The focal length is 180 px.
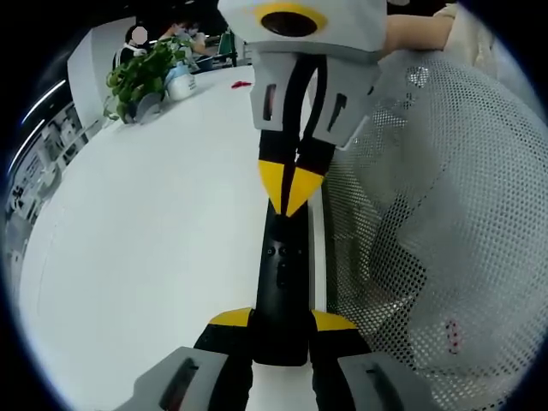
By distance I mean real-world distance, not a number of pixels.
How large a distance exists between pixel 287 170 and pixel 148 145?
34.5cm

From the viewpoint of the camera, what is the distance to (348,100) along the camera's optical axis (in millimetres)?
87

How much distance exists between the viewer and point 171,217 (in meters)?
0.174

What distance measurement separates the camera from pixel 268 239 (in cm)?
14.8

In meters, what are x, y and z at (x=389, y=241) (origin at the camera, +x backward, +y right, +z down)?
(-0.172, 0.114, 0.023)

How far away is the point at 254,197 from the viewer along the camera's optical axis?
19.0 cm

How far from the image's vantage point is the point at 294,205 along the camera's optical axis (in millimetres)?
141

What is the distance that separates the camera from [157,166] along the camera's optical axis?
0.230m

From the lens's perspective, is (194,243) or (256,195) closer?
(194,243)

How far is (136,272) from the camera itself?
13.4 cm

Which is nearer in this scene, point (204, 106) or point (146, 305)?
point (146, 305)

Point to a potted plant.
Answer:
(140, 77)

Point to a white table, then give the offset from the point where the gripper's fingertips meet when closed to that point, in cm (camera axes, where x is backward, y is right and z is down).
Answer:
(154, 223), offset (-4.4, -14.6, -4.7)

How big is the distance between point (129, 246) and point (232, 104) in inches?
15.42

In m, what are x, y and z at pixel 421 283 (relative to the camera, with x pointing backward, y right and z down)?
(-0.132, 0.136, 0.062)

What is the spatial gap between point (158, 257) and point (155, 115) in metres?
0.528

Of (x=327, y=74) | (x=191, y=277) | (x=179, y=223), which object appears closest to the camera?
(x=327, y=74)

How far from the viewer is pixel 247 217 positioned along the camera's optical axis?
176 millimetres

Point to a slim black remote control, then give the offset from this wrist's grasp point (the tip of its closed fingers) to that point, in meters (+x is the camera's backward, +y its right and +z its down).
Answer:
(282, 282), offset (-0.002, 0.002, -0.005)

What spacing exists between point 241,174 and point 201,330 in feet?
0.574
